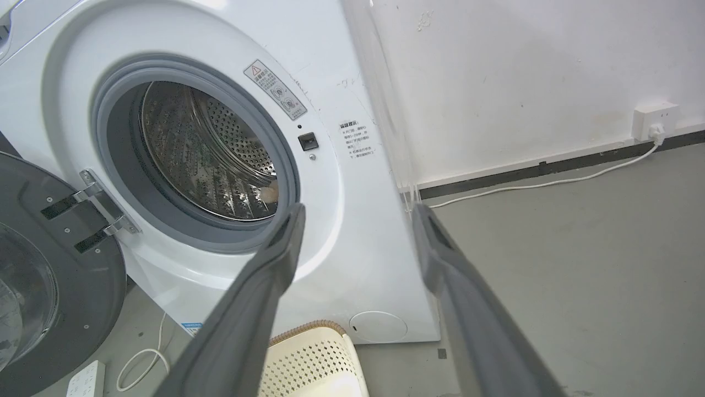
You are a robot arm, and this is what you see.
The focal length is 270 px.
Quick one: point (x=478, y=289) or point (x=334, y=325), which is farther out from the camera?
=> Point (x=334, y=325).
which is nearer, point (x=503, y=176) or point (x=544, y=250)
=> Point (x=544, y=250).
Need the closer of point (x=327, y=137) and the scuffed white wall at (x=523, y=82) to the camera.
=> Point (x=327, y=137).
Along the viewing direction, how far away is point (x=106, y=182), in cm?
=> Approximately 46.3 cm.
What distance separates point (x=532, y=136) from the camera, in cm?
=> Approximately 80.2 cm.
